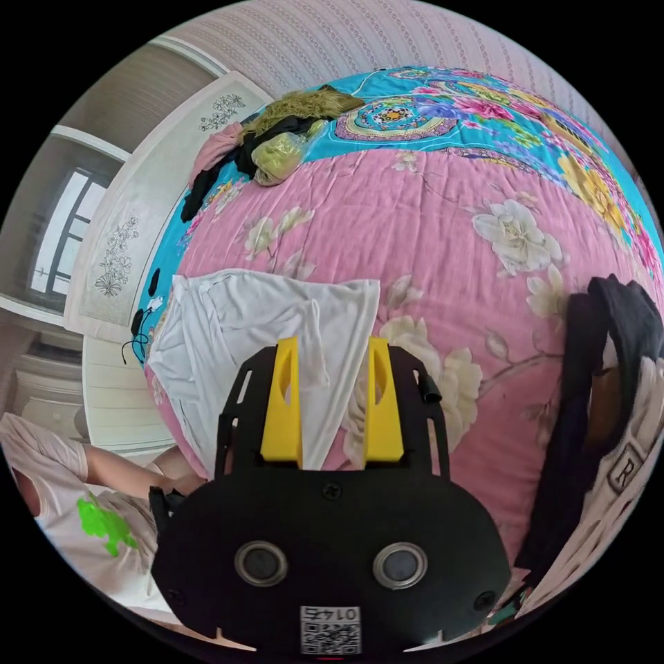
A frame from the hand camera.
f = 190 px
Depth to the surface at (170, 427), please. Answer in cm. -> 45.1 centimeters
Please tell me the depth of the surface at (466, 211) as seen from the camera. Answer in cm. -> 19.3 centimeters
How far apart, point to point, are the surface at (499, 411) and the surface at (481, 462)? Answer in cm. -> 6.3 centimeters
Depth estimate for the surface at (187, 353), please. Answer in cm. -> 39.7 centimeters
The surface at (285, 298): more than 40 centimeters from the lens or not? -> No
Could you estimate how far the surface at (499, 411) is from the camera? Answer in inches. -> 6.2 inches
